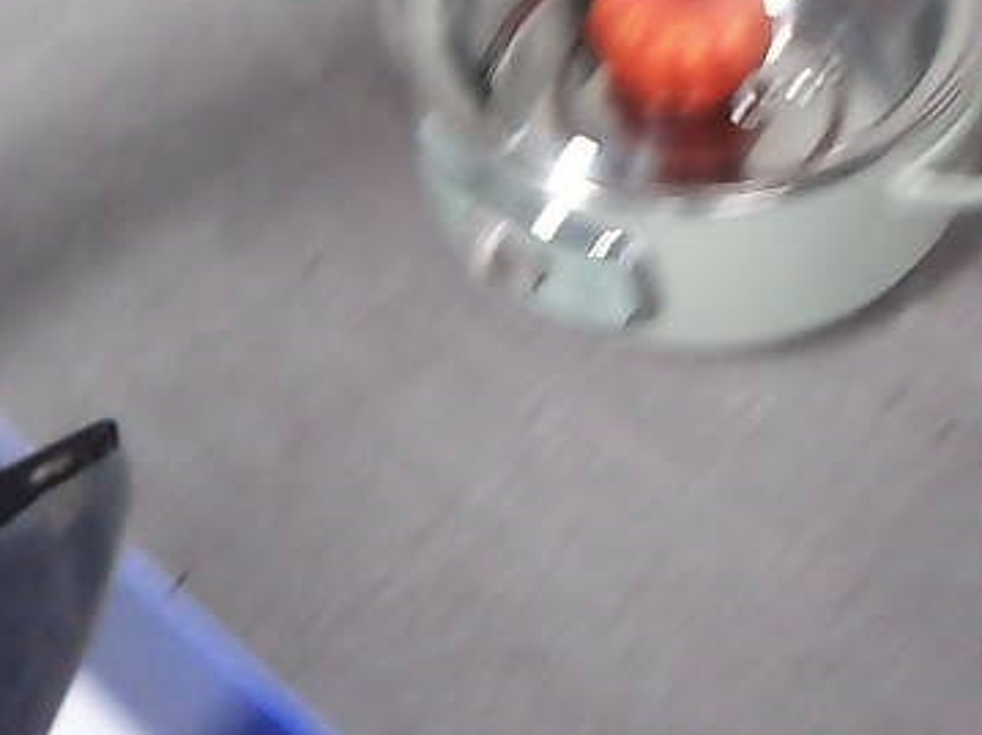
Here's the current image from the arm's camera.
Q1. From which side should air be blown at the pot at (761, 282) to move it away from the photo's middle, right or left?
A1. left

Q2. Which image direction, left or right, takes a centred tool away from the orange pumpkin?
A2. left

Q3. To tow the orange pumpkin further from the centre of the photo, which side of it should the rope be tied to, right or left?
A3. right

